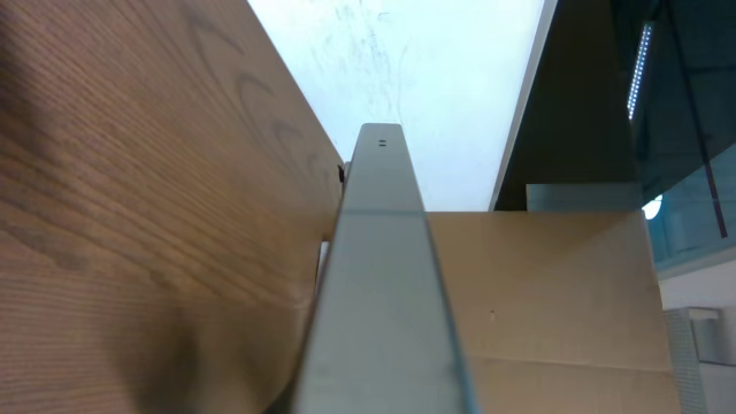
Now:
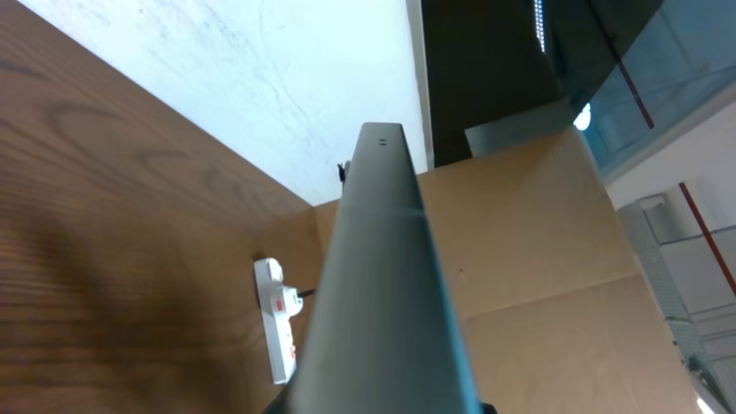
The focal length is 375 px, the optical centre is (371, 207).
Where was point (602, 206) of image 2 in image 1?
[649, 296]
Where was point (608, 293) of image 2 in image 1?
[632, 381]
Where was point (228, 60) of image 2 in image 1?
[365, 71]
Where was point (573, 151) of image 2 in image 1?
[634, 235]
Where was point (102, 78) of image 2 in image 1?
[271, 61]
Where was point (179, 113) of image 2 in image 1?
[307, 101]
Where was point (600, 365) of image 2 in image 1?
out of view
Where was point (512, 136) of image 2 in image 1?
[577, 203]
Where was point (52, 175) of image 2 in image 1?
[228, 125]
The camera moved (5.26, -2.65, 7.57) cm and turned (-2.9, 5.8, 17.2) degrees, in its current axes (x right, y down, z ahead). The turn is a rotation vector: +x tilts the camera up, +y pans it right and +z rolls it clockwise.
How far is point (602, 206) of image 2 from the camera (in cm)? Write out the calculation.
Match in image 1: (649, 296)
Lens distortion: small
Corrected for the turn = (649, 296) rotated by (2.9, -5.8, -17.2) degrees = (603, 197)
Parallax in y = 197 - 206 = -9 px, too small to triangulate
Estimated depth ~ 95.2 cm
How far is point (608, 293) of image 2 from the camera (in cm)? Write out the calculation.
Match in image 1: (632, 381)
Lens distortion: small
Corrected for the turn = (632, 381) rotated by (2.9, -5.8, -17.2) degrees = (609, 276)
Parallax in y = 276 - 293 = -17 px
Pixels from centre = 276 - 207 = 69 px
Depth = (focal length * move down - pixels from centre * move ahead) / parallax = (375 * (-2.65) - 69 * 7.57) / (-17) = (-993.75 - 522.33) / (-17) = -1516.08 / (-17) = 89.2 cm
